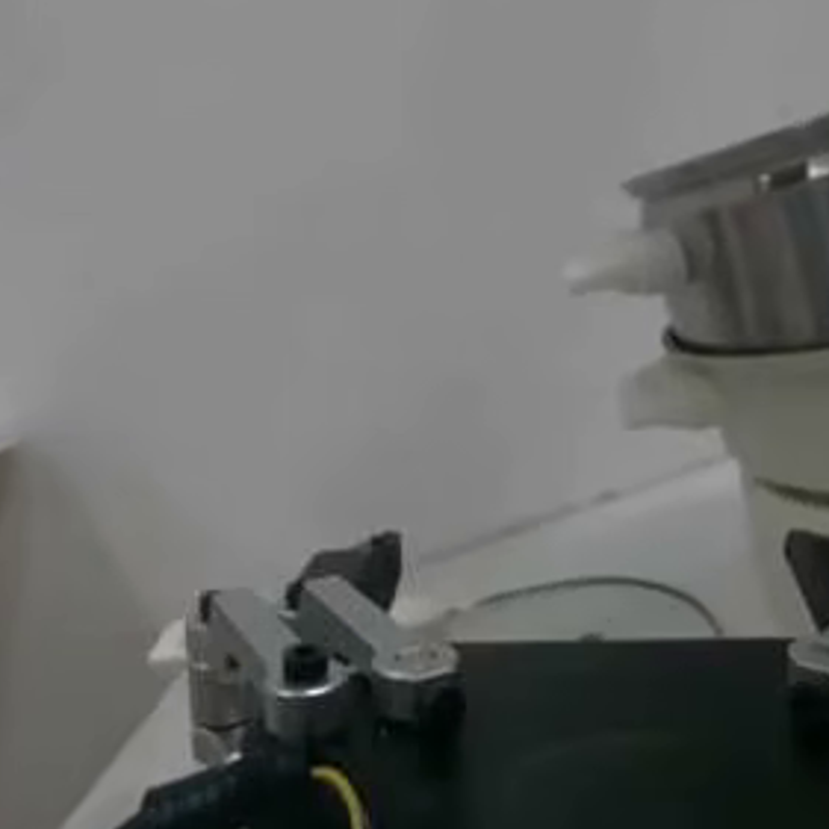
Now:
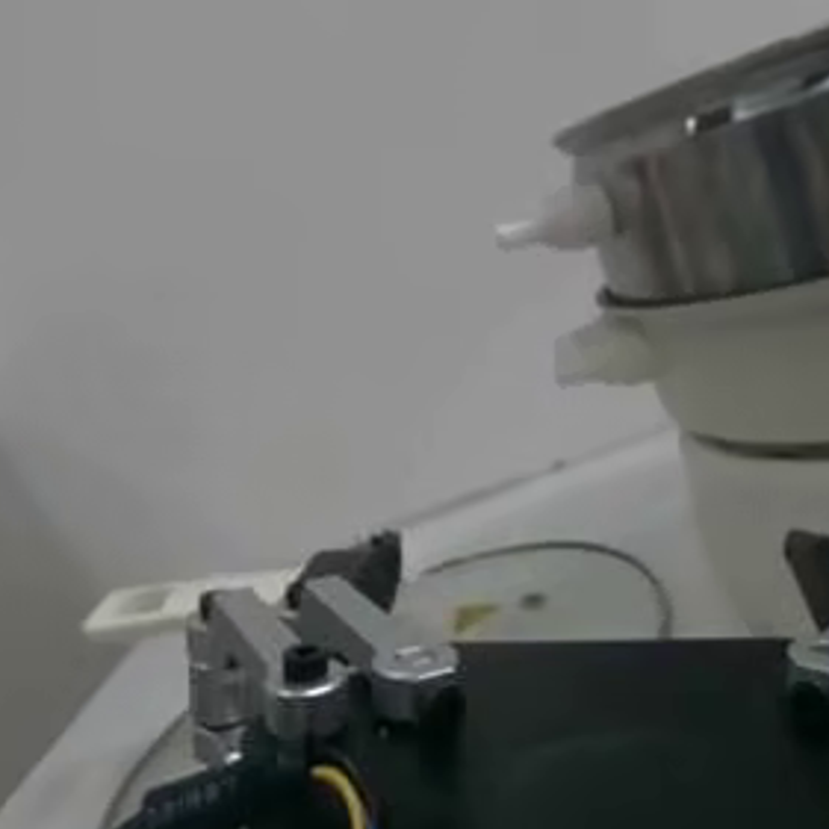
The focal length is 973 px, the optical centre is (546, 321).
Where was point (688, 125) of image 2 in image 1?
[762, 181]
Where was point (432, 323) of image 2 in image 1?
[483, 353]
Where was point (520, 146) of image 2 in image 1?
[573, 178]
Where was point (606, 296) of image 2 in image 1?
[673, 340]
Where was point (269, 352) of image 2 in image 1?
[323, 380]
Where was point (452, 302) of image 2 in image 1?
[504, 332]
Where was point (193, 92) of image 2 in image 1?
[252, 125]
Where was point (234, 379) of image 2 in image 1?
[288, 406]
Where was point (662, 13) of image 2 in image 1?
[715, 46]
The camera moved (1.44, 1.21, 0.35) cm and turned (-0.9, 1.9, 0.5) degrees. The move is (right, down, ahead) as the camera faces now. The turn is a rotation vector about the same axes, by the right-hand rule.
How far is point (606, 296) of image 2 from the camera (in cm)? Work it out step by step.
Same point in image 1: (673, 340)
Lens distortion: small
Corrected for the turn = (673, 340) rotated by (0.9, -1.9, -0.5) degrees = (640, 324)
Disparity in x = 640 - 606 = 34 px
Pixels from centre = 640 - 546 = 94 px
Depth = (focal length × move right - pixels from centre × move ahead) / disparity = (973 × 1.44 - 94 × 0.35) / 34 = (1401.12 - 32.9) / 34 = 1368.22 / 34 = 40.2 cm
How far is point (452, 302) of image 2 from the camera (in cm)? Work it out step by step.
Same point in image 1: (504, 332)
Lens distortion: small
Corrected for the turn = (504, 332) rotated by (0.9, -1.9, -0.5) degrees = (472, 317)
Disparity in x = 472 - 452 = 20 px
Pixels from centre = 472 - 546 = -74 px
Depth = (focal length × move right - pixels from centre × move ahead) / disparity = (973 × 1.44 - (-74) × 0.35) / 20 = (1401.12 - (-25.9)) / 20 = 1427.02 / 20 = 71.4 cm
